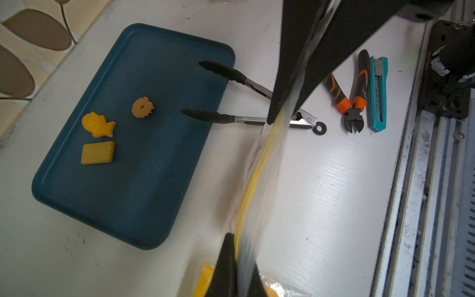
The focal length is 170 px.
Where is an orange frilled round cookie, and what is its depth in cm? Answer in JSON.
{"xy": [142, 106], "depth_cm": 32.4}
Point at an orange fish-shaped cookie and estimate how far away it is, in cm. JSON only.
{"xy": [96, 125], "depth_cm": 30.5}
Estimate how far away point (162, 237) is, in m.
0.262
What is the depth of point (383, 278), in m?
0.235
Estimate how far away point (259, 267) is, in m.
0.248
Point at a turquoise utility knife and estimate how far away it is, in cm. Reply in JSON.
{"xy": [376, 104], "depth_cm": 29.8}
